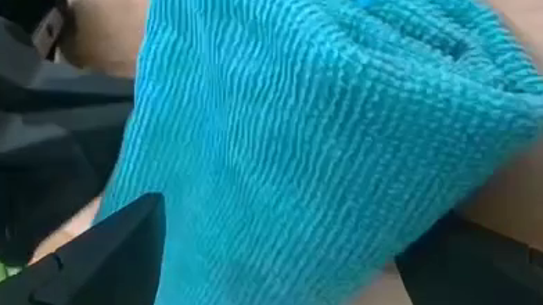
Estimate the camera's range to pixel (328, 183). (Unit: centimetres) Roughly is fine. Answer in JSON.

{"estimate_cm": 9}

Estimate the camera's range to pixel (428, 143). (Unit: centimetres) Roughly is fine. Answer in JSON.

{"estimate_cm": 8}

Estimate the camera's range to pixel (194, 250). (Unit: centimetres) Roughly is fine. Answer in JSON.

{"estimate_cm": 11}

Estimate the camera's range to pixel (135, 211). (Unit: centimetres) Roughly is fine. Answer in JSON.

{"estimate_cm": 9}

